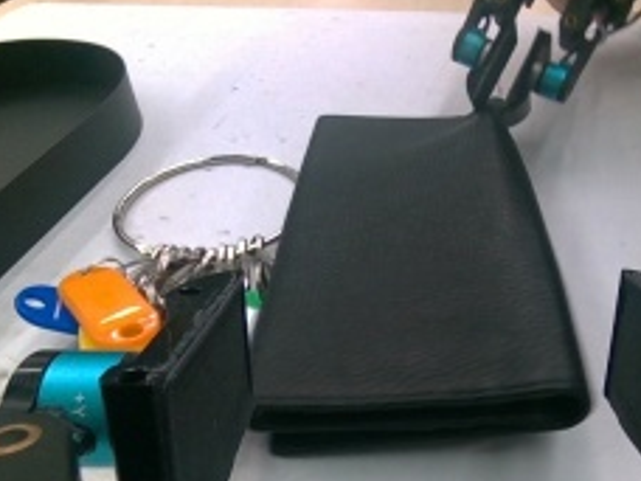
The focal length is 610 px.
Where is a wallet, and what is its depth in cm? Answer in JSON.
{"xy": [414, 338], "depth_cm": 18.2}
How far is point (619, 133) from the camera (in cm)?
30.5
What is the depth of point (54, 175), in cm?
27.1
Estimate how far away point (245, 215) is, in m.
0.273
